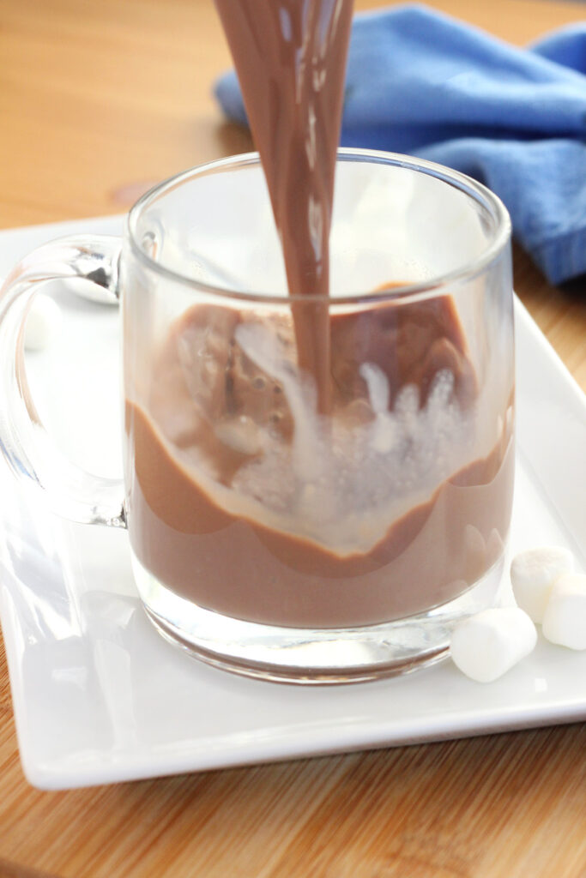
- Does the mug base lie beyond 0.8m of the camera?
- No
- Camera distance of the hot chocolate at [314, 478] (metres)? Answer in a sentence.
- From the viewpoint of this photo, the hot chocolate at [314, 478] is 0.363m away.
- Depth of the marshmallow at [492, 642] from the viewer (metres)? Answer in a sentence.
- The camera depth at the marshmallow at [492, 642] is 0.377m.
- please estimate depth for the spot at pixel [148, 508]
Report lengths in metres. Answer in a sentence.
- The range from the camera to the spot at pixel [148, 508] is 0.388m.
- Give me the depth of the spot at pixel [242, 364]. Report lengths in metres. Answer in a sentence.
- From where the picture was taken, the spot at pixel [242, 364] is about 0.358m away.
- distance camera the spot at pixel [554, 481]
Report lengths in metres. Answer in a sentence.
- The camera is separated from the spot at pixel [554, 481] by 0.456m.
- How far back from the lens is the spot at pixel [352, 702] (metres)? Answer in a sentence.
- The estimated depth of the spot at pixel [352, 702] from the camera is 0.377m.
